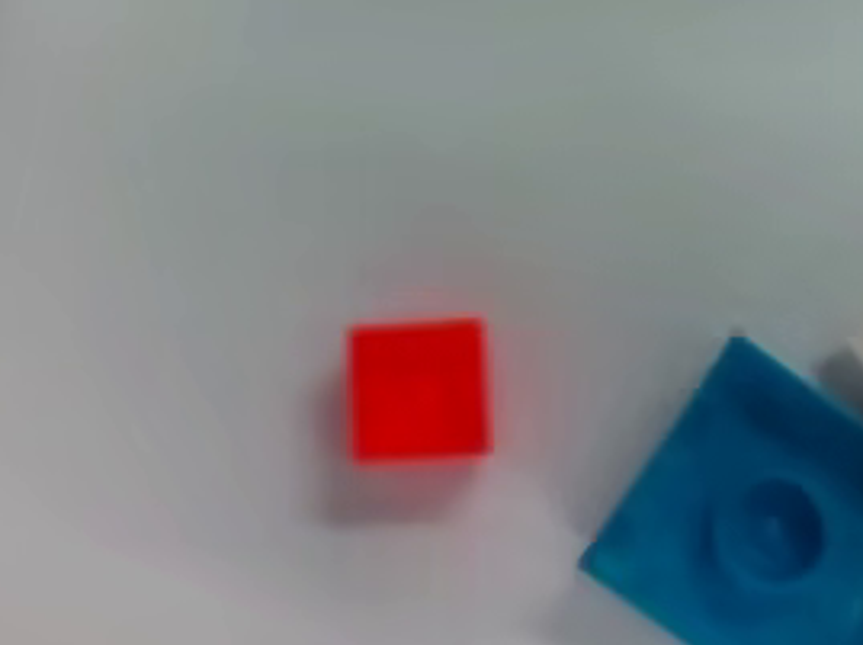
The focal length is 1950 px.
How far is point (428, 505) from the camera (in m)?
0.229
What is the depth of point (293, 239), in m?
0.236
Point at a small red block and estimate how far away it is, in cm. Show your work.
Position in the image: (418, 370)
Edge pixels: (347, 394), (485, 386)
Span in pixels = √((485 - 347)² + (394 - 386)²) = 138 px
Actual span ≈ 1.6 cm
Depth = focal length × actual span / span in pixels = 1950 × 1.6 / 138 = 22.6 cm
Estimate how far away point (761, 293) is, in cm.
23.1
